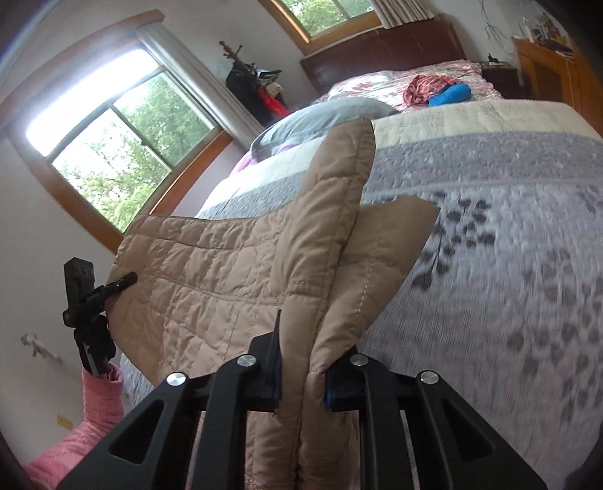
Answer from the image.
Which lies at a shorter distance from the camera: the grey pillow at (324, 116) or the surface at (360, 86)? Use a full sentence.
For the grey pillow at (324, 116) versus the surface at (360, 86), closer to the camera is the grey pillow at (324, 116).
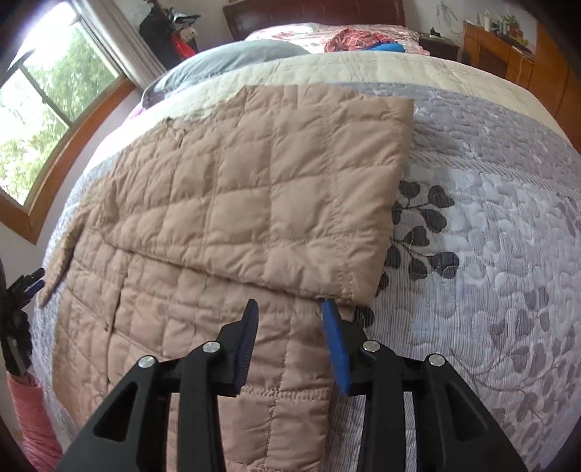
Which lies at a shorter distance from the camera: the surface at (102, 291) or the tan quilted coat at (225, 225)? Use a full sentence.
For the surface at (102, 291) versus the tan quilted coat at (225, 225), closer to the camera is the tan quilted coat at (225, 225).
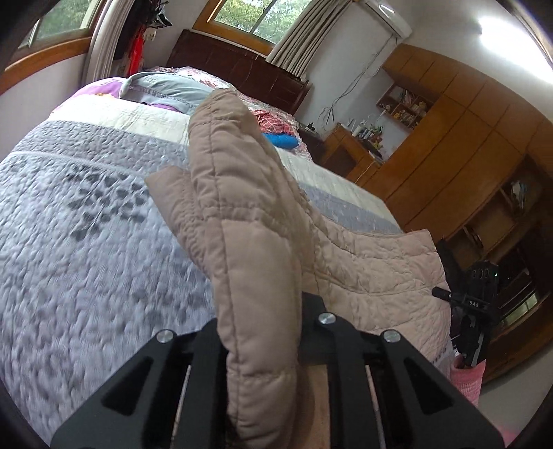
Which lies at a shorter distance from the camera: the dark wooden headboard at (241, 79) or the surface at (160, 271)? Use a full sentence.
For the dark wooden headboard at (241, 79) versus the surface at (160, 271), closer to the camera is the surface at (160, 271).
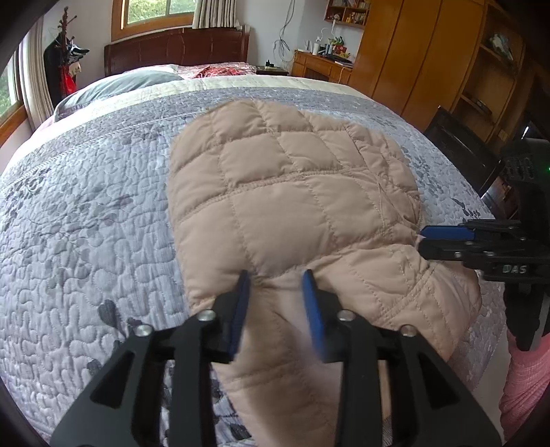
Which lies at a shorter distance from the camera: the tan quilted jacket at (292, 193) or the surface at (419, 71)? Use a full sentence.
For the tan quilted jacket at (292, 193) versus the surface at (419, 71), closer to the camera is the tan quilted jacket at (292, 193).
